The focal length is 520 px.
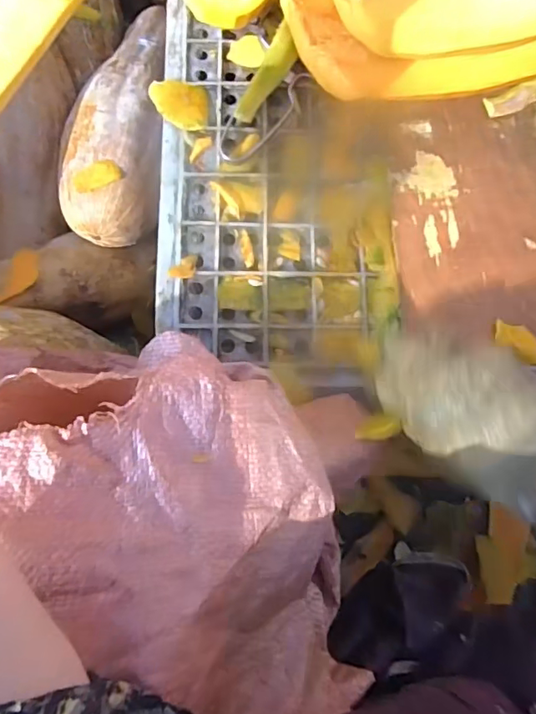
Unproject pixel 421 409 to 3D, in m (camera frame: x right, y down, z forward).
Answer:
(0.091, 0.031, 0.322)

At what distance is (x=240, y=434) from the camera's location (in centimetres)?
27.7

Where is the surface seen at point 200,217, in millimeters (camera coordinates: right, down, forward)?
(-56, -116, 423)

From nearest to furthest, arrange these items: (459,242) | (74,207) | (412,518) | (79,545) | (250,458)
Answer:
(79,545) → (250,458) → (459,242) → (74,207) → (412,518)

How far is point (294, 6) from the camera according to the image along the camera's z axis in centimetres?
38.8

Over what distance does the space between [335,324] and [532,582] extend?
472 millimetres

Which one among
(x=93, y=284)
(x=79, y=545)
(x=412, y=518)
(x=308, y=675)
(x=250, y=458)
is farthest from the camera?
(x=412, y=518)

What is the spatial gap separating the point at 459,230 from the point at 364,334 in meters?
0.114

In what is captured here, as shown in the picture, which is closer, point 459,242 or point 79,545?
point 79,545

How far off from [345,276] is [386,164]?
10.0 centimetres

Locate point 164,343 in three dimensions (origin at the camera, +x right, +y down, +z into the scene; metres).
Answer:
(-0.072, -0.010, 0.358)

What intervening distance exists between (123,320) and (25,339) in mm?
152

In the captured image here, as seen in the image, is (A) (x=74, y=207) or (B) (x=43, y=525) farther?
(A) (x=74, y=207)

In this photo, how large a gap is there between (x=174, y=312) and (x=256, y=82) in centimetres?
20.5

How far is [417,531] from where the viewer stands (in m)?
0.679

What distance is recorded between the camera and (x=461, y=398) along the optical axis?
30.9 cm

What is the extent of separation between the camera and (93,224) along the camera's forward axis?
50.8 cm

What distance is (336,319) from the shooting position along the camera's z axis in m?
0.417

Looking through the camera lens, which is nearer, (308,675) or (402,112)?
(308,675)

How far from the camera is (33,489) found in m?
0.256

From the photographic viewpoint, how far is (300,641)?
12.73 inches

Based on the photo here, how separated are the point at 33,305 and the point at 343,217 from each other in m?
0.331

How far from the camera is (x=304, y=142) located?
1.447 ft
